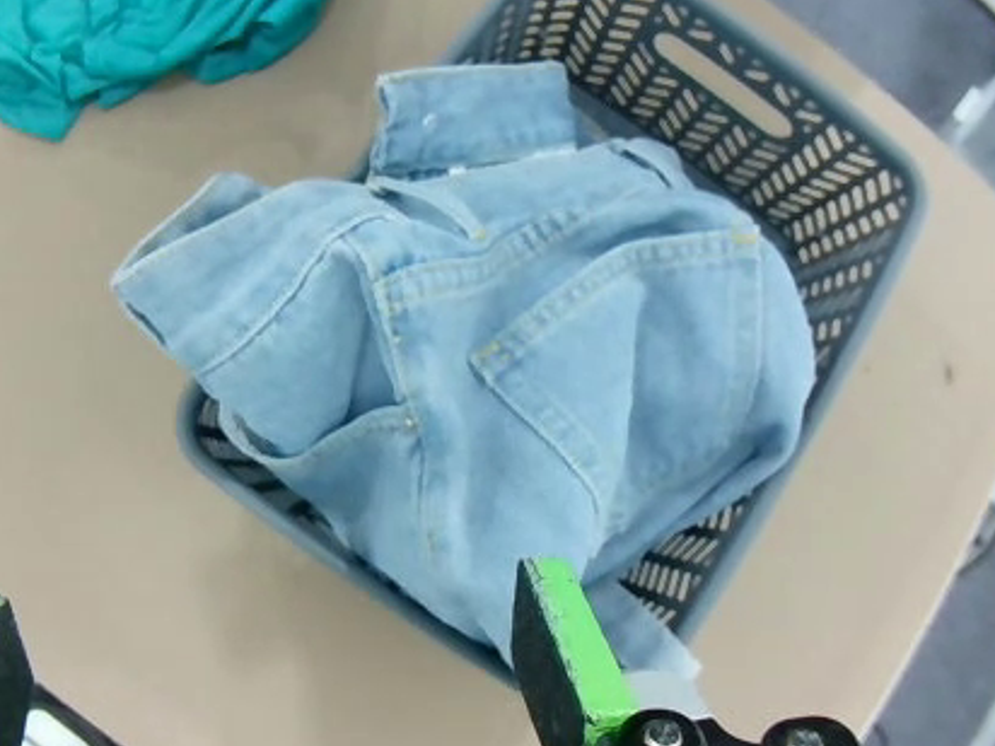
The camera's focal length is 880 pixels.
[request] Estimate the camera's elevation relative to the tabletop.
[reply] It's 18.1 in up.
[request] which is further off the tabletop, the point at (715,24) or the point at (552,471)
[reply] It's the point at (552,471).
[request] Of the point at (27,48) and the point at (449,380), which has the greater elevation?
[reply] It's the point at (449,380).
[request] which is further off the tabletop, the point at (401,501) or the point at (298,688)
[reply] It's the point at (401,501).
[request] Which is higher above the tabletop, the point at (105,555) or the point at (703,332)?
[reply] It's the point at (703,332).
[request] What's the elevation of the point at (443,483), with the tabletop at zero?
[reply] It's 7.0 in up.
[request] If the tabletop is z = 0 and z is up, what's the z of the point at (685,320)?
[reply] Its height is 5.9 in.
